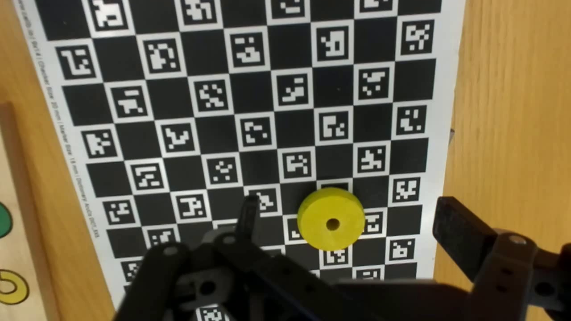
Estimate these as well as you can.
width across the round yellow block at [330, 213] (inches) ... 1.4
camera-to-black-and-white checkerboard at [237, 98] distance (inches) ... 6.3
the round yellow block at [330, 213] → the black-and-white checkerboard at [237, 98] length (inches) ... 3.0
